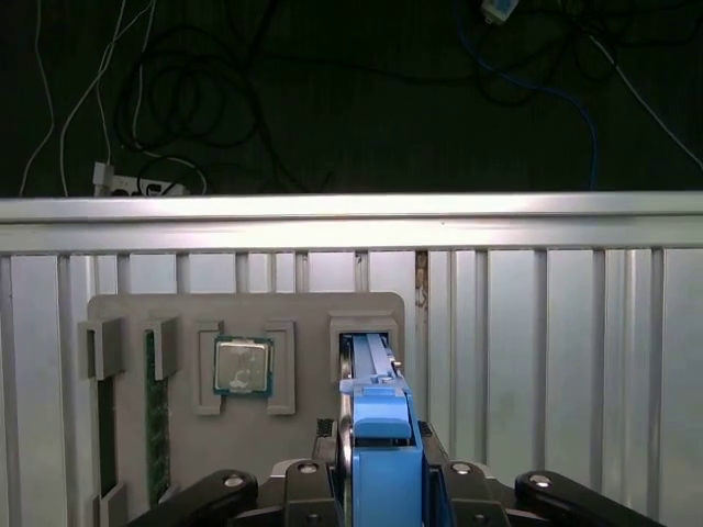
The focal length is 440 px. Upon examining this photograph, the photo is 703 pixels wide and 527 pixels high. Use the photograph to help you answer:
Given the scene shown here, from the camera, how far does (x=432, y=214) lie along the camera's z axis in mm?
289

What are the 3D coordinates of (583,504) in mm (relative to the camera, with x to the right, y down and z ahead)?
(52, 53, 97)

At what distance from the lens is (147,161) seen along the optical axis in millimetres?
1122

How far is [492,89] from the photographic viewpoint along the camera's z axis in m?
1.114

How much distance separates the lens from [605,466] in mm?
297

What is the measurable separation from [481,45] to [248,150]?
2.159 ft

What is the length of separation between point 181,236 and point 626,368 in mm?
315

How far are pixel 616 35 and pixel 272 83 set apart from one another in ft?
2.944

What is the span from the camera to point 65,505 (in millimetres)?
294

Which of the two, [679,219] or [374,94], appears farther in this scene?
[374,94]

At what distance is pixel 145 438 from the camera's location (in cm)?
25.8

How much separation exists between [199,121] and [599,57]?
1.049 metres

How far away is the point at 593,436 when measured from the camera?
0.297 metres

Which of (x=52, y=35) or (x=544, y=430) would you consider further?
(x=52, y=35)

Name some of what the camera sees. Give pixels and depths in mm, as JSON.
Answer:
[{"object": "disk", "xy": [379, 446], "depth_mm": 129}, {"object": "processor chip", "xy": [241, 366], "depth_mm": 271}, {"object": "slatted metal table", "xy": [550, 329], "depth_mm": 294}, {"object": "grey fixture tray", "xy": [297, 312], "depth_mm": 283}, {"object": "memory stick", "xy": [156, 405], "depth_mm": 269}]

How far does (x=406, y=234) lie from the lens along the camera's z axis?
0.954 ft

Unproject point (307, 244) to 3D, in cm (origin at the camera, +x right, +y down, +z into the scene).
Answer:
(-3.0, -1.7, 29.1)
